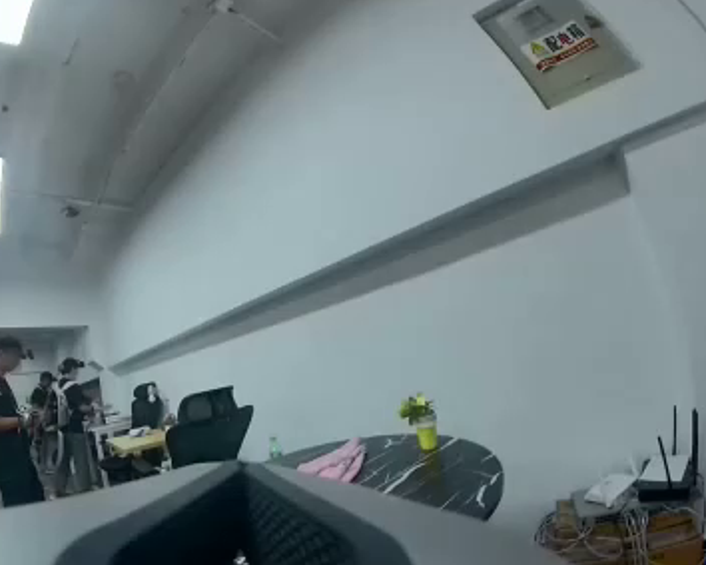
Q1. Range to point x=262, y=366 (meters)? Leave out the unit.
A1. 1.8

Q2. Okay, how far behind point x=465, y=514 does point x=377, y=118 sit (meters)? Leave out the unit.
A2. 0.9

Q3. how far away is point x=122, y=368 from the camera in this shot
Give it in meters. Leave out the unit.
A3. 2.9

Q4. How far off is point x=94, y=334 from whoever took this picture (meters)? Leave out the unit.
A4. 2.9

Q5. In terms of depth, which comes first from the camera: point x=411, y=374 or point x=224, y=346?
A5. point x=411, y=374

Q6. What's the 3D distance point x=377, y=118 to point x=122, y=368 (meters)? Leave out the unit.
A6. 3.8

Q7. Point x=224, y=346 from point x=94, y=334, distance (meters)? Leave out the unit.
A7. 2.6

